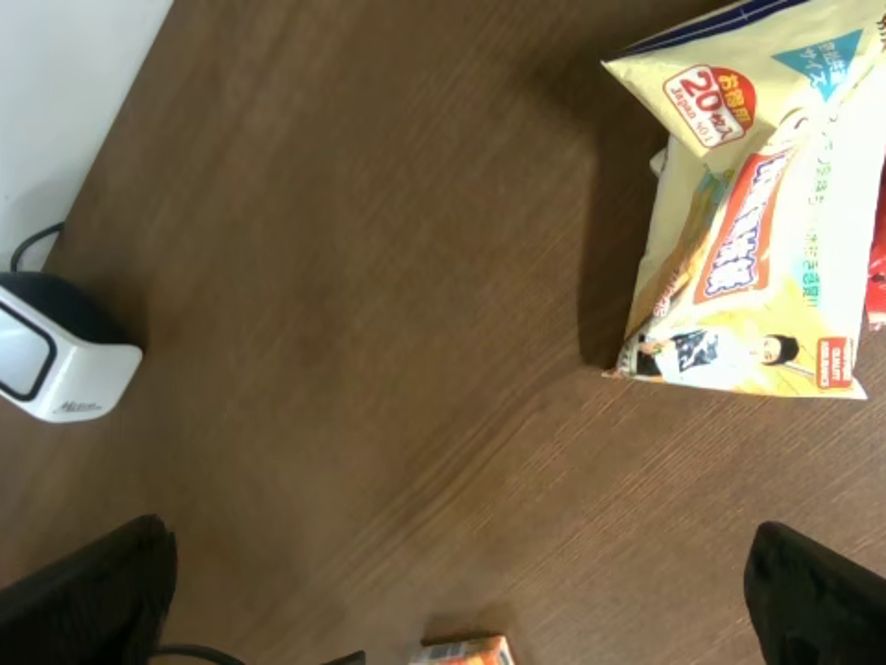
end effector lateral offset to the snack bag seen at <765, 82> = Right 12 cm
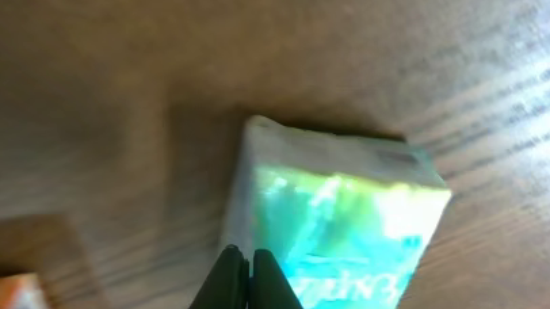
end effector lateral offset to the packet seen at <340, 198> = Right 2 cm
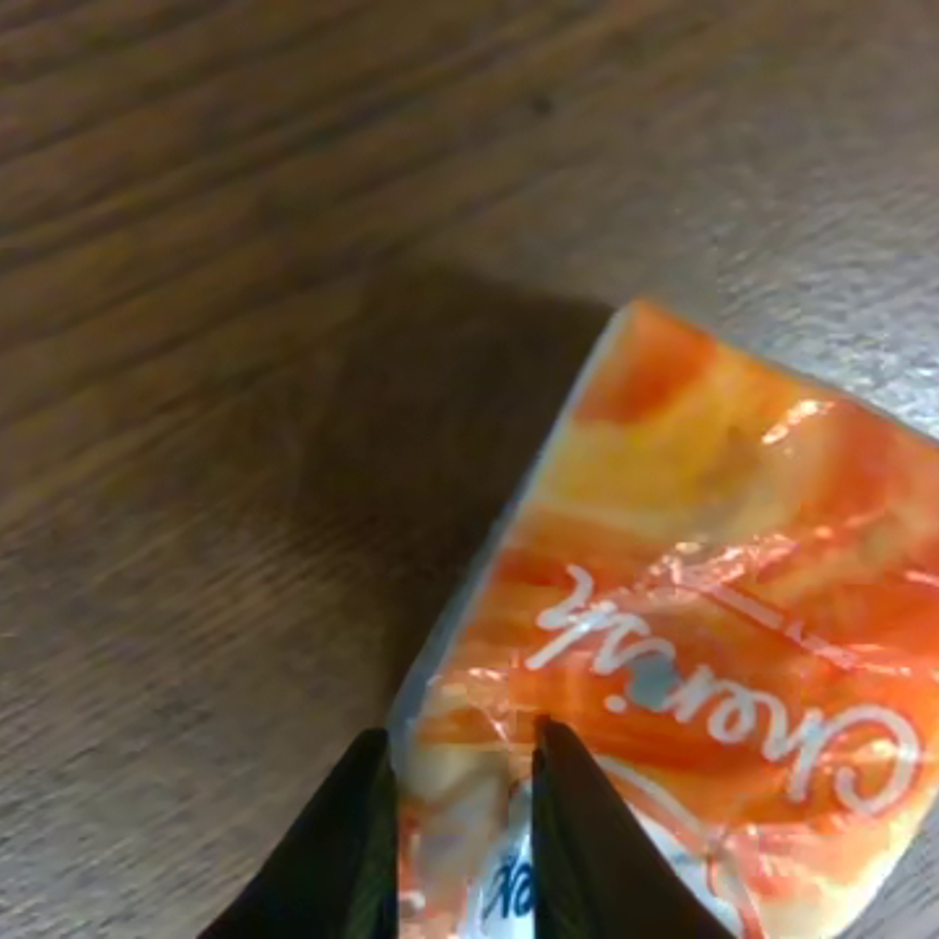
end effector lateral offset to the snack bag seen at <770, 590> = Right 3 cm
